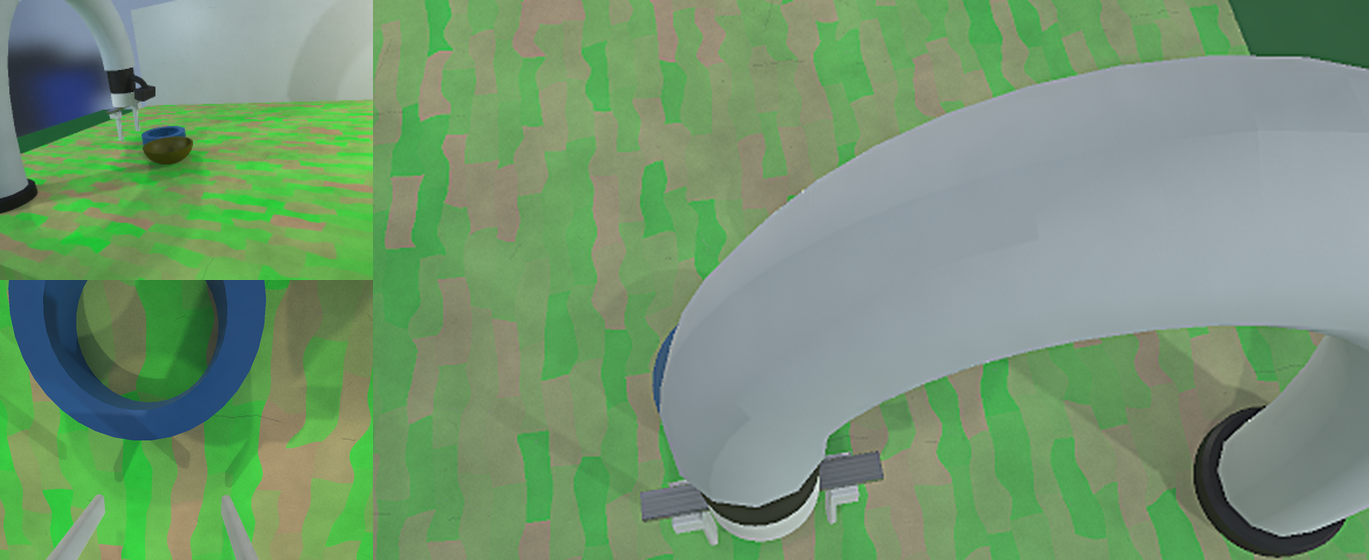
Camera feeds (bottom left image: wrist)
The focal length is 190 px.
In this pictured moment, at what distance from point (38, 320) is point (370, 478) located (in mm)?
192

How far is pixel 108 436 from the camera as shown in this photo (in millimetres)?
115

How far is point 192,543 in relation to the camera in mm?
134

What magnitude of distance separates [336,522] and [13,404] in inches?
8.45

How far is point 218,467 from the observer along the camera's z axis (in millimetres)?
119

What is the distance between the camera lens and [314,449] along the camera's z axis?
4.57 inches

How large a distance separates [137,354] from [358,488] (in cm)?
15.3

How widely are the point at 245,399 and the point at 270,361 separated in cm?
2.3

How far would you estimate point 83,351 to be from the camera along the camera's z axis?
0.339 feet

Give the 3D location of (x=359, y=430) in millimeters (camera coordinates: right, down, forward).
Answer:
(97, 6, 113)

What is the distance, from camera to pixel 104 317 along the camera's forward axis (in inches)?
3.91

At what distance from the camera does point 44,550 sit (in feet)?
0.451

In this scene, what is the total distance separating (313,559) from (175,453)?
0.393ft

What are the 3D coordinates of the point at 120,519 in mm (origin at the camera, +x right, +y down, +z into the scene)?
(-46, 68, 130)

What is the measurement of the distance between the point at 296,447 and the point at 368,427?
0.039 m

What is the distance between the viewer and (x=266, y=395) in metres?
0.109

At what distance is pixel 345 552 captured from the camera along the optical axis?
0.133m

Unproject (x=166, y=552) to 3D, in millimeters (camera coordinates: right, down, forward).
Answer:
(-14, 94, 136)
